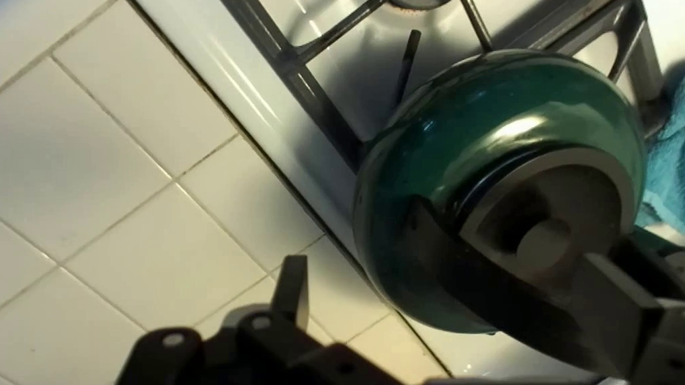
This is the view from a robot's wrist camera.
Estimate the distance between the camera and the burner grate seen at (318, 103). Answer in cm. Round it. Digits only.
36
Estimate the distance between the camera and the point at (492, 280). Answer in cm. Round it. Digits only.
23
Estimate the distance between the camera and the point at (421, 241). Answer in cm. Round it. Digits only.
27
